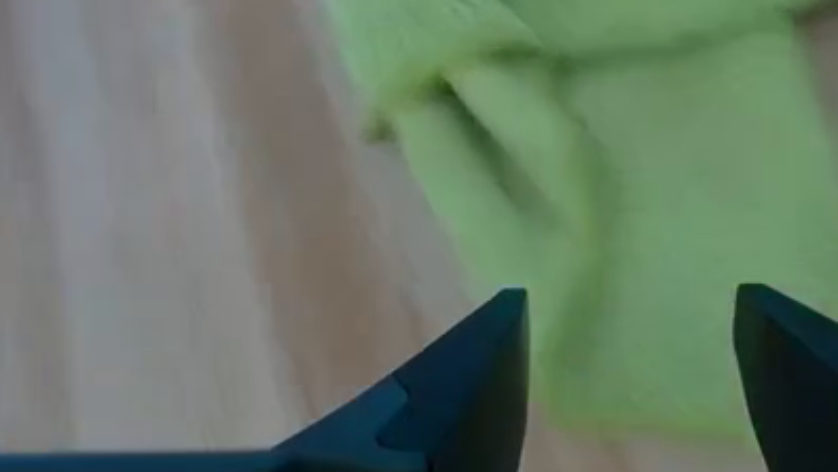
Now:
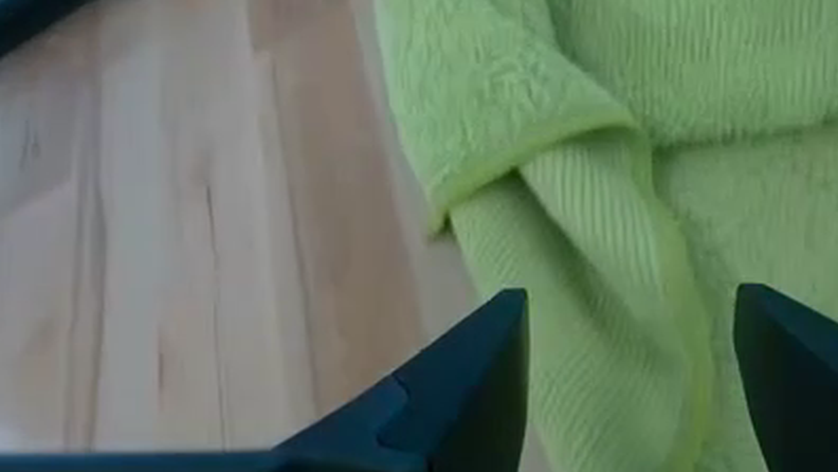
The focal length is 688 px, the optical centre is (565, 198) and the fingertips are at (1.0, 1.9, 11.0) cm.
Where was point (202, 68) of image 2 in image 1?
out of view
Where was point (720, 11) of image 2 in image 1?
out of view
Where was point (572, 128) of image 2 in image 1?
[491, 47]
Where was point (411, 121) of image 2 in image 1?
[351, 35]
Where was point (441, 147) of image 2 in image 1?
[380, 58]
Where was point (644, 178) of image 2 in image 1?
[547, 89]
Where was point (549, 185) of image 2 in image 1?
[473, 94]
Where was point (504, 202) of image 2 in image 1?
[435, 105]
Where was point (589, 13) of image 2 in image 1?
out of view
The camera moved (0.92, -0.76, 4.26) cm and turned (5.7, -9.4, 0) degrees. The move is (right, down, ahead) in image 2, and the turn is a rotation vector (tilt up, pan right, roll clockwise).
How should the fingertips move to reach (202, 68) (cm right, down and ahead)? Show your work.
Match in image 1: out of view, so can't triangulate
Depth ≈ 26.2 cm
Right of the camera ≈ -14.0 cm
Down from the camera ≈ -5.0 cm
From the fingertips = (right, down, depth) - fingertips = (-14.0, -5.0, 26.2) - (1.0, 1.9, 11.0) = (-15.0, -6.9, 15.2) cm
Between the fingers? no
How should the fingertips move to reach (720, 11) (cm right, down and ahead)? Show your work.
Match in image 1: out of view, so can't triangulate
Depth ≈ 16.0 cm
Right of the camera = (x - centre x) * depth / focal length = (720 - 565) * 16.0 / 688 = 3.6 cm
Down from the camera = (y - centre y) * depth / focal length = (11 - 198) * 16.0 / 688 = -4.3 cm
From the fingertips = (right, down, depth) - fingertips = (3.6, -4.3, 16.0) - (1.0, 1.9, 11.0) = (2.6, -6.2, 5.0) cm
Between the fingers? no
